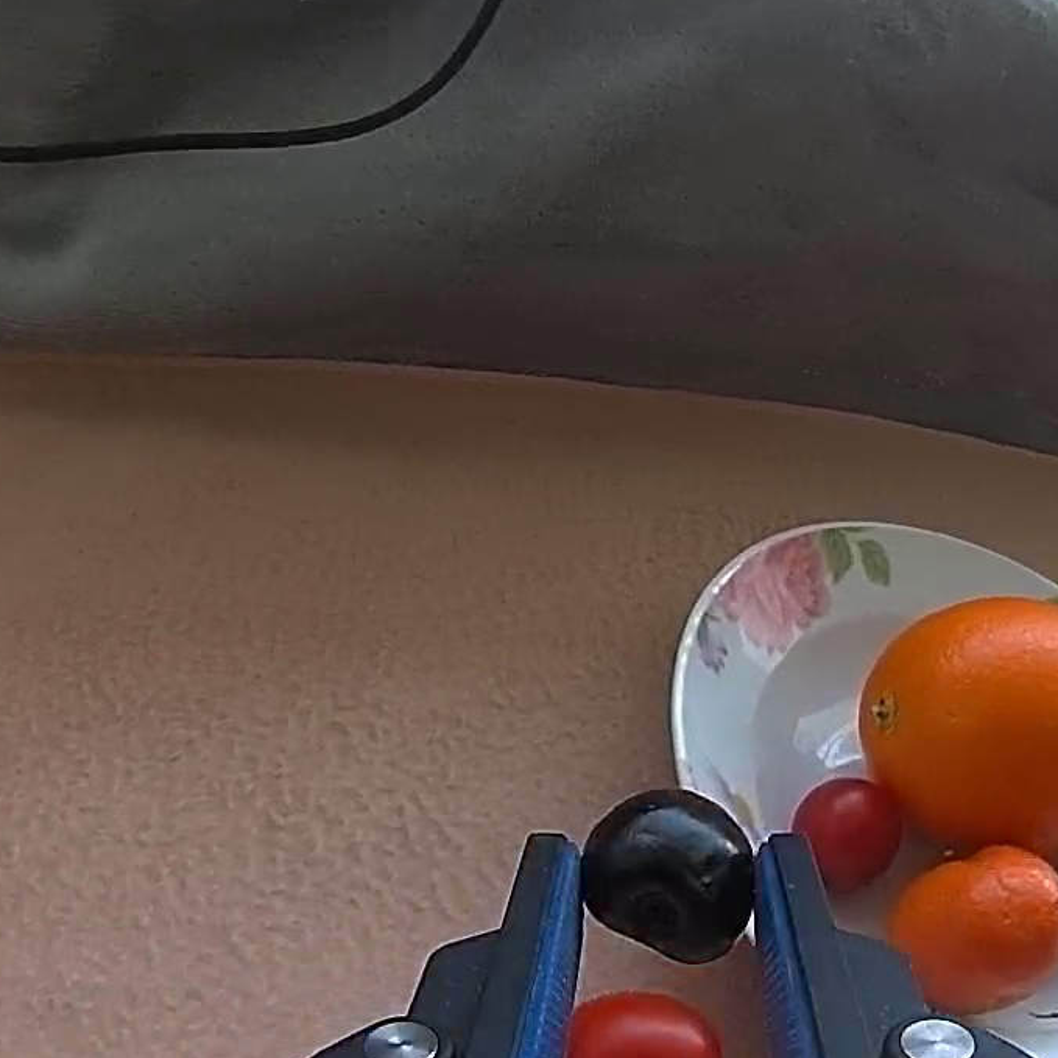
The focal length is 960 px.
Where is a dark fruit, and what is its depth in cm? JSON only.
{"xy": [670, 878], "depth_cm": 11.6}
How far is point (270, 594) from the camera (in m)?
0.221
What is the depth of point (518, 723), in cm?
22.1
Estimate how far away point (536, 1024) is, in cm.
8.4
